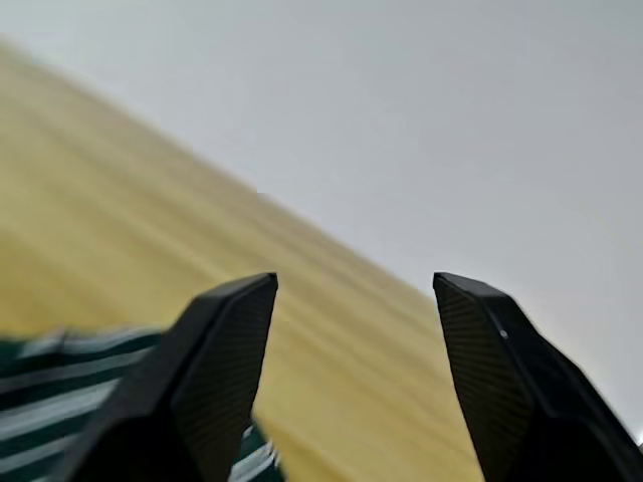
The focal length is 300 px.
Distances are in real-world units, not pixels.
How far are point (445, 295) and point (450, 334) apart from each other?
0.011 meters

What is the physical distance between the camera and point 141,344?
0.235m

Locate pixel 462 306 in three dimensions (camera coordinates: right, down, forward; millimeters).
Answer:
(35, 13, 78)

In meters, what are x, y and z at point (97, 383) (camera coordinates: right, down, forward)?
(-0.151, 0.084, 0.203)

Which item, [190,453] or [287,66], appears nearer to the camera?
[190,453]

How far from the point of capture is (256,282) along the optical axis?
8.7cm

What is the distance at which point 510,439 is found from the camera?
0.059m

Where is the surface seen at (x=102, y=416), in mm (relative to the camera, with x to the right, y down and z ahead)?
(-35, 25, 48)

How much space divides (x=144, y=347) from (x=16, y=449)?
0.087 metres

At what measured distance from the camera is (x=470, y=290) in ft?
0.250

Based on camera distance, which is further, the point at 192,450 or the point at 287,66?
the point at 287,66

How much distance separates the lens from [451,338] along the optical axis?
0.088m

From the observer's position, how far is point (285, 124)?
0.529 metres

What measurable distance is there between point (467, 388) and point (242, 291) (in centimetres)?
6.1

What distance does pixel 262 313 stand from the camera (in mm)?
90

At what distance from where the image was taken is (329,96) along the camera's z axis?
0.498m

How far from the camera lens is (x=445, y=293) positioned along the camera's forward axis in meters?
0.091

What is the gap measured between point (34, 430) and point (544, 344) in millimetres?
253

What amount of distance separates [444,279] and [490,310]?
0.025 meters

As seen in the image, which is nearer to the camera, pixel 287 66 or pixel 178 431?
pixel 178 431
